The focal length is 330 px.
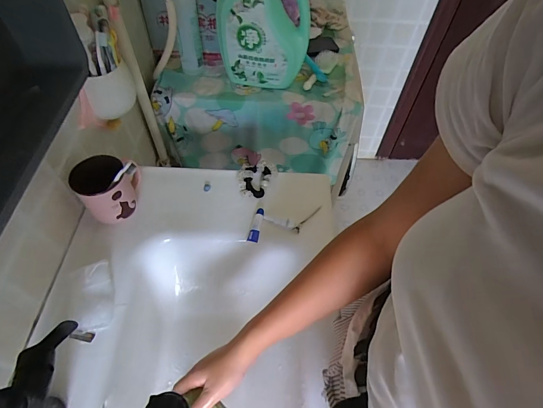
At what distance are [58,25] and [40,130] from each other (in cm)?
14.0

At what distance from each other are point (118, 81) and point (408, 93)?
4.350 ft

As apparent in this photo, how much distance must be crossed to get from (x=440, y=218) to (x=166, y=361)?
548 millimetres

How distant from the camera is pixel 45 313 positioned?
1.678 feet

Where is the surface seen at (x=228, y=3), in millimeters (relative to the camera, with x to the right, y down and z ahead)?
(-98, -453, 756)

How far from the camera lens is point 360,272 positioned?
38.4 centimetres

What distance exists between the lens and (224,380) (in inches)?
16.49

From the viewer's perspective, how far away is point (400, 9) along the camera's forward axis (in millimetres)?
1234

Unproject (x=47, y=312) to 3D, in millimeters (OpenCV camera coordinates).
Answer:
(-345, 167, 513)

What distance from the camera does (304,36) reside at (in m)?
0.854

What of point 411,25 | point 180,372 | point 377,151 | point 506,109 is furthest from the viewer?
point 377,151

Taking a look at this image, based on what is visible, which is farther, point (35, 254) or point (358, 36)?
point (358, 36)

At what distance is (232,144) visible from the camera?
3.254 feet

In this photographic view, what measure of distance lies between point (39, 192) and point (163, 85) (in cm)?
49.7

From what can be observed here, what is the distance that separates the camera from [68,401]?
46.1 cm

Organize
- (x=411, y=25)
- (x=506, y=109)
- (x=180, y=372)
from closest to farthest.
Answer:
(x=506, y=109), (x=180, y=372), (x=411, y=25)

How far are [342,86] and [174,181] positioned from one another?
54.5 centimetres

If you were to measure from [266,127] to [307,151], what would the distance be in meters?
0.150

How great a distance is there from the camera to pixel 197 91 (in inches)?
35.20

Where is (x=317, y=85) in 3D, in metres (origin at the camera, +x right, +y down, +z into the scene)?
(0.126, -0.327, 0.922)

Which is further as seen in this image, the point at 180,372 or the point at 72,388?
the point at 180,372

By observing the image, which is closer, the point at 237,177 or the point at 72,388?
the point at 72,388

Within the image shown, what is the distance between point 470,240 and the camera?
18.4cm
